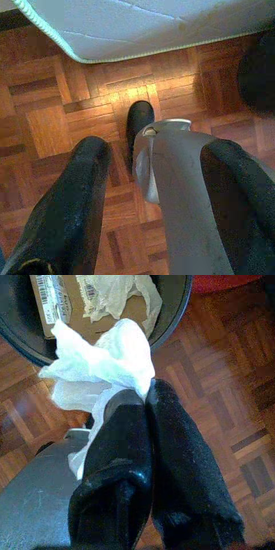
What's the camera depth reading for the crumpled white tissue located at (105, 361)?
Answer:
The depth of the crumpled white tissue located at (105, 361) is 0.087 m.
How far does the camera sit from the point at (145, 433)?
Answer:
The photo places the point at (145, 433) at a depth of 0.061 m.
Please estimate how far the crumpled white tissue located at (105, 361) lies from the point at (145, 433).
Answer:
The segment joining the crumpled white tissue located at (105, 361) and the point at (145, 433) has a length of 0.039 m.
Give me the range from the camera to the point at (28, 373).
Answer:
The camera is separated from the point at (28, 373) by 0.613 m.
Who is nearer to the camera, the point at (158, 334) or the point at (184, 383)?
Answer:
Of the point at (158, 334) and the point at (184, 383), nearest the camera position is the point at (158, 334).
